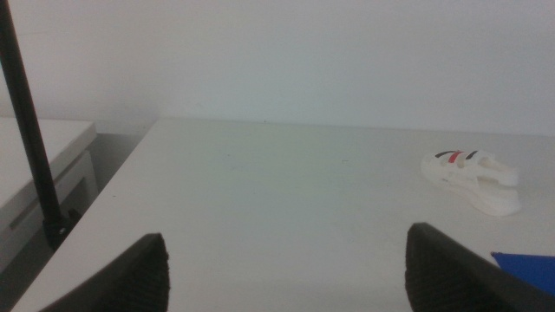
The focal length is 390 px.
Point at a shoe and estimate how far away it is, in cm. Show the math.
Location: (473, 177)
Endpoints: (463, 198), (488, 153)
Size in the image = √((488 - 463)² + (198 - 153)²) = 51 px
Actual size ≈ 6.0 cm
Distance from the camera = focal length × actual size / size in the image = 390 × 6.0 / 51 = 45.9 cm
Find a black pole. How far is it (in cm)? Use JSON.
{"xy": [26, 130], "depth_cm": 42.8}
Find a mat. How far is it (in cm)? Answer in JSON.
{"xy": [531, 269], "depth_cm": 37.1}
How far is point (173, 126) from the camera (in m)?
0.662
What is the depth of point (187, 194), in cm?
47.0
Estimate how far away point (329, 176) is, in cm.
52.1
